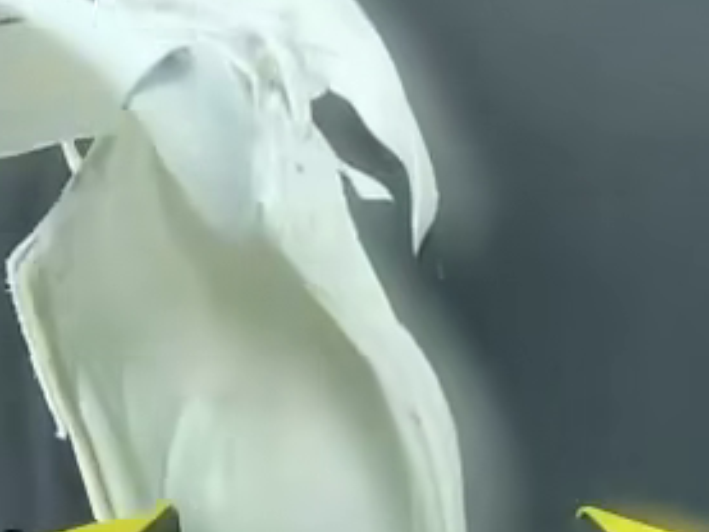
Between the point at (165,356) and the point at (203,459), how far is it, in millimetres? 34 millimetres
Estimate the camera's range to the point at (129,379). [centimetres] 16 centimetres
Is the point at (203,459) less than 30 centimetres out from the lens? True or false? True
